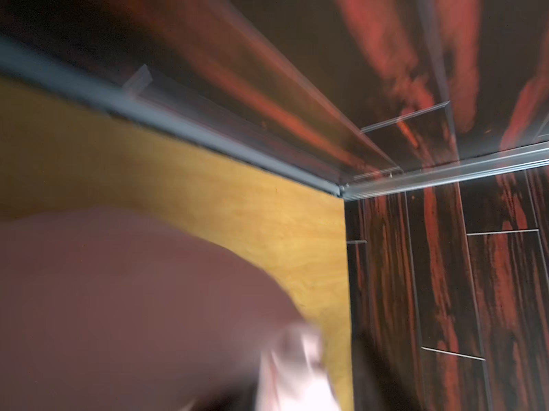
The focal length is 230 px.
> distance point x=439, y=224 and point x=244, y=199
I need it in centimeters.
43.2 cm
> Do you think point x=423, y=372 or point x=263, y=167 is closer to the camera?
point x=263, y=167
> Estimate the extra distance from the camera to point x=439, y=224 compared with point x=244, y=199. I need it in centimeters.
12.3 cm
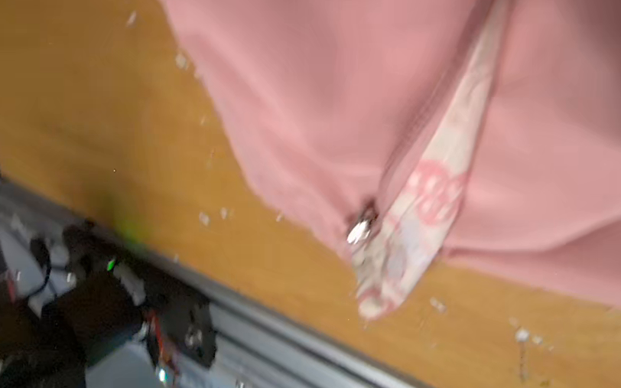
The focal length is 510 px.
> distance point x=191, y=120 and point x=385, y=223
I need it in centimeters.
18.5 cm
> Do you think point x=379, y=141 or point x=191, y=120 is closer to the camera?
point x=379, y=141
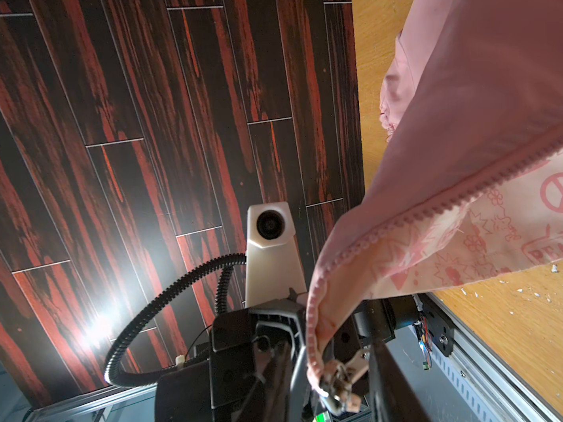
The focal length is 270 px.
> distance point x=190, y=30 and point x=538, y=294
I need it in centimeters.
73.2 cm
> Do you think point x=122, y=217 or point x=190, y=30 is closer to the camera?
point x=190, y=30
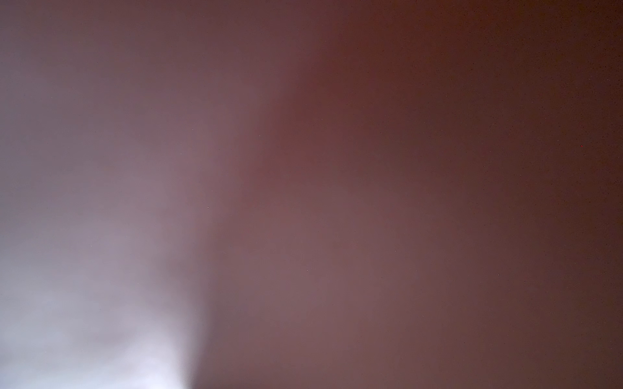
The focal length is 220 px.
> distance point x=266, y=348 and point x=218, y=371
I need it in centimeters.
1.4 cm
